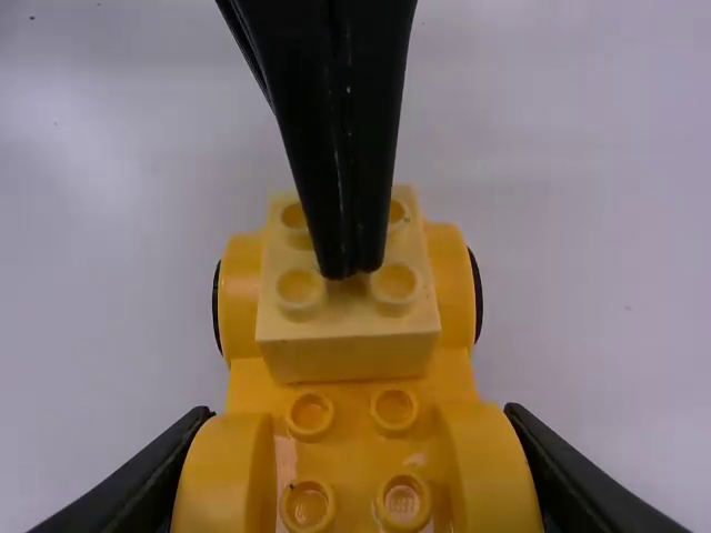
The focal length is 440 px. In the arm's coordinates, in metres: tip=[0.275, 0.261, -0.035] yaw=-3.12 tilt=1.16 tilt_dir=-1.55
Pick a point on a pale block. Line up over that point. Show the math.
Pale block: pixel (348, 339)
Spot straight below the gripper: (360, 431)
Error right in the image ≈ -0.002 m
Error up in the image ≈ 0.005 m
Image right, in the arm's axes = (cos(yaw), sin(yaw)) = (cos(-3.12), sin(-3.12)) = (-1.000, -0.022)
Image up, in the arm's axes = (-sin(yaw), cos(yaw)) = (0.022, -1.000)
Move = error right × image right + error up × image up = -0.002 × (-1.000, -0.022) + 0.005 × (0.022, -1.000) = (0.002, -0.005) m
New position = tip + move = (0.275, 0.261) + (0.002, -0.005) = (0.277, 0.256) m
Length of the move = √(0.002² + (-0.005)²) = 0.005 m
Lined up to begin with (within 0.02 m)? 0.005 < 0.02, so yes
